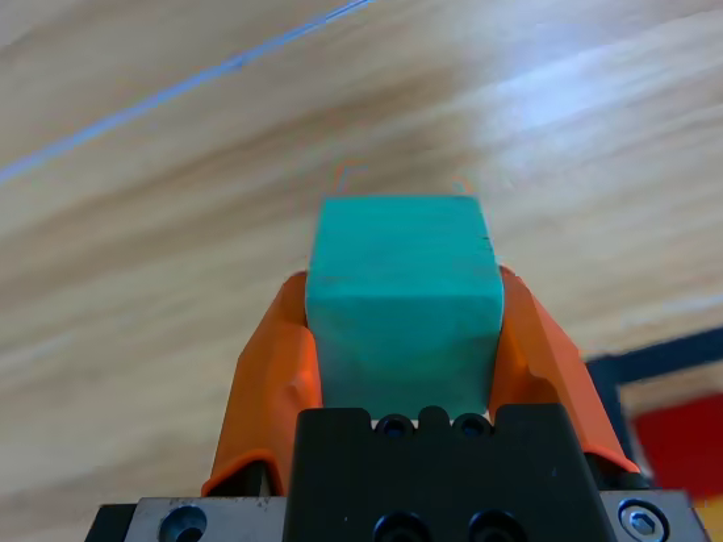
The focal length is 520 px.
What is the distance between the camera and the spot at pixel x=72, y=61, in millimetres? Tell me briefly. 153 mm, roughly.
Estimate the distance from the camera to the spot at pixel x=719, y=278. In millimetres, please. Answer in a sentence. That's 181 mm.
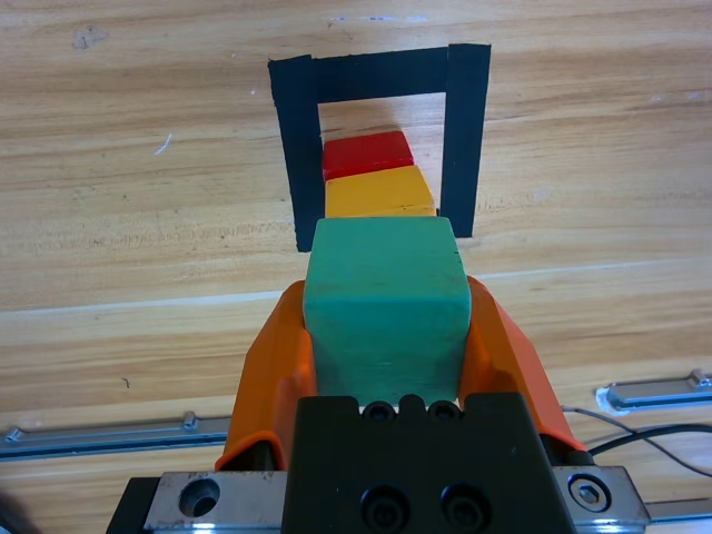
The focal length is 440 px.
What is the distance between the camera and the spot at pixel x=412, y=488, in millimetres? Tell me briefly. 64 mm, roughly.
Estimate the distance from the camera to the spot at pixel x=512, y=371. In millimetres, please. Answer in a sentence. That's 97 mm.
